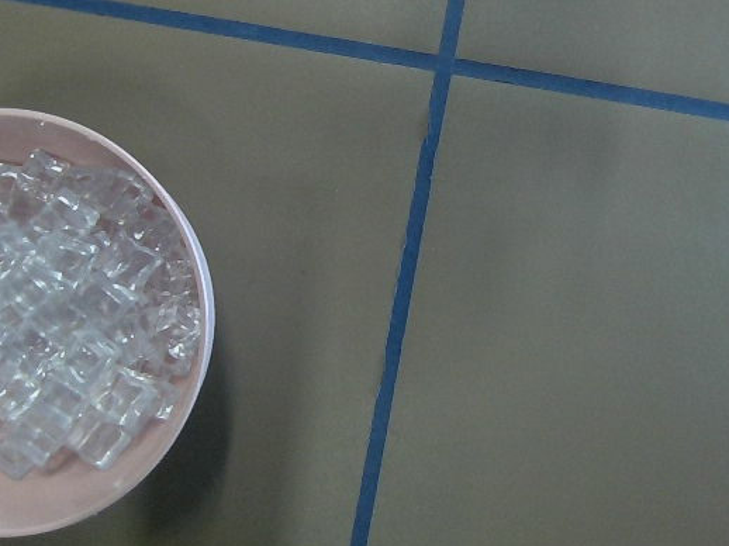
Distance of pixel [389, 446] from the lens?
40.1 centimetres.
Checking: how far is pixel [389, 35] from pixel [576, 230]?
16.4 centimetres.
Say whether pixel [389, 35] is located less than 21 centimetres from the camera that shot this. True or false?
False.
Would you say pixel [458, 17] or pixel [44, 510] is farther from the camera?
Pixel [458, 17].
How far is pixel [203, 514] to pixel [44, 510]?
9.9 centimetres.
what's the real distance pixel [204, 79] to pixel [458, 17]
16.0 centimetres.
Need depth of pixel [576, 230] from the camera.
39.0 centimetres.
